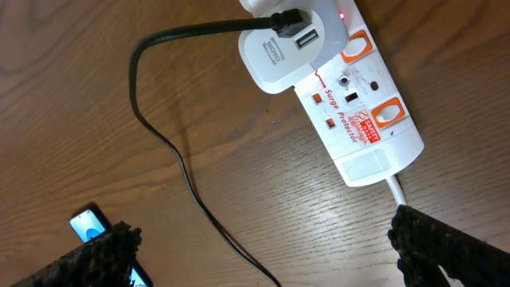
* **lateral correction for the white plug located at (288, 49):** right
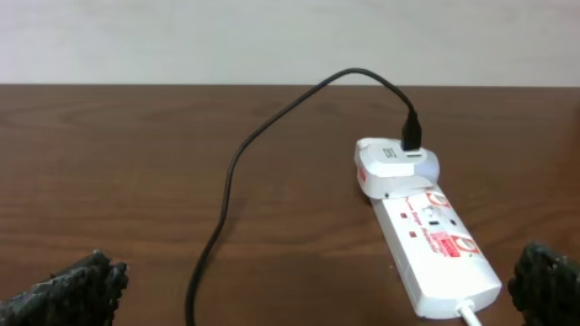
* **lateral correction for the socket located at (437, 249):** right
